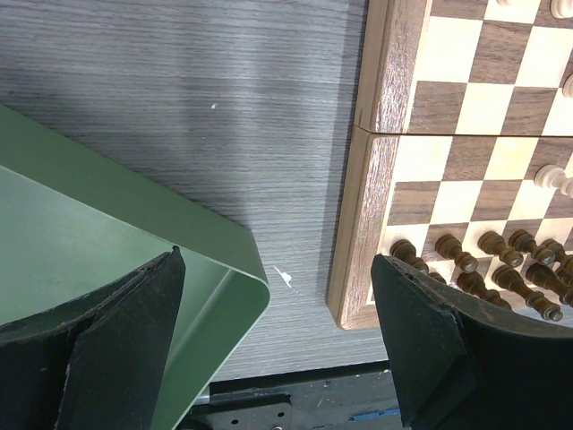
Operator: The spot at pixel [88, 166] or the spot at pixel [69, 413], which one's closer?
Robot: Closer: the spot at pixel [69, 413]
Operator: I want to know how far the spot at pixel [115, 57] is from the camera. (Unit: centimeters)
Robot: That's 17.1 cm.
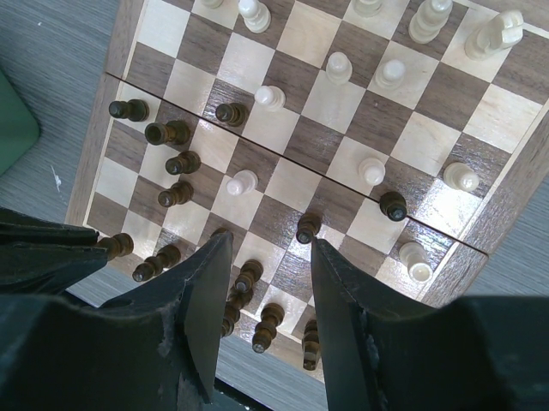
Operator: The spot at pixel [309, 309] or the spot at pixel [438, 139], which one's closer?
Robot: Closer: the spot at pixel [438, 139]
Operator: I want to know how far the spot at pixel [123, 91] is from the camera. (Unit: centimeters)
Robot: That's 23.4 cm.
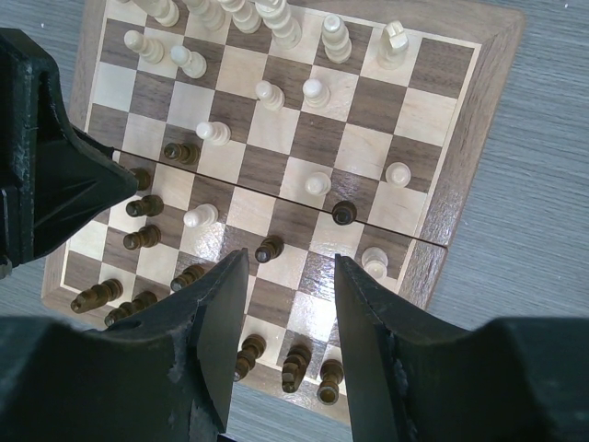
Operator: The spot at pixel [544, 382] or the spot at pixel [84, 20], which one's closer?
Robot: Closer: the spot at pixel [544, 382]
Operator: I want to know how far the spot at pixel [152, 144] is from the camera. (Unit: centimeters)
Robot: That's 25.6 cm.
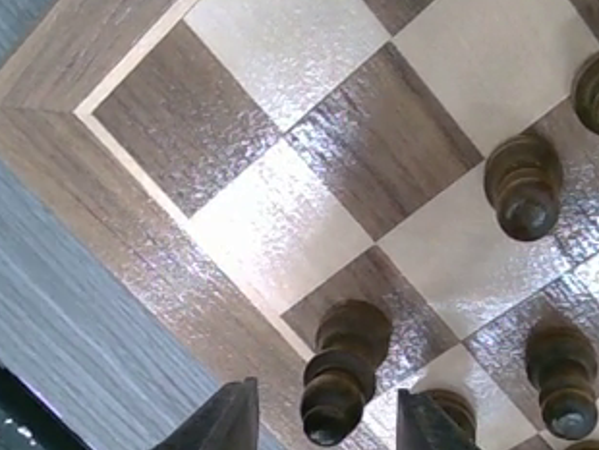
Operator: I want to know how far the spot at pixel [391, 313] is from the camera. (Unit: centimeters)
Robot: That's 17.1 cm.
